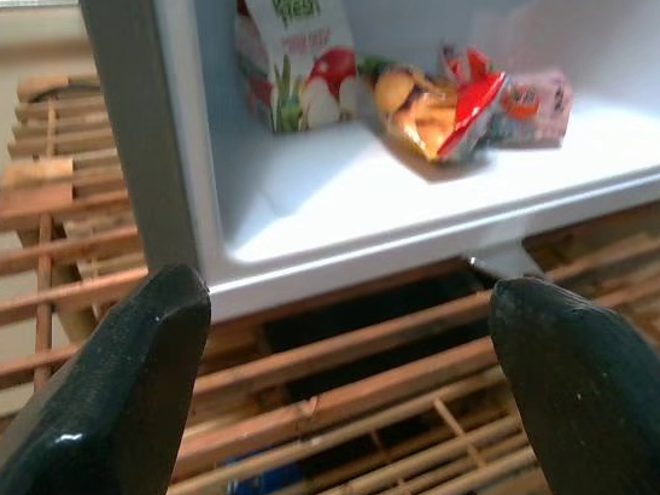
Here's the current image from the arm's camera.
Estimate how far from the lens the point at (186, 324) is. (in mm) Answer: 82 millimetres.
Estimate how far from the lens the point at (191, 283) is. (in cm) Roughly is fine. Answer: 9 centimetres.
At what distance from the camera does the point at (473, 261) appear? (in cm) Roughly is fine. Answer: 31 centimetres.
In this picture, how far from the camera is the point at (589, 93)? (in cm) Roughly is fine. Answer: 42 centimetres.
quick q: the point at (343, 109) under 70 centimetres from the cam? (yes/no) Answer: Yes.
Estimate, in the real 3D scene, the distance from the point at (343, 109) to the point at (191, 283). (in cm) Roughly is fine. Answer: 29 centimetres.
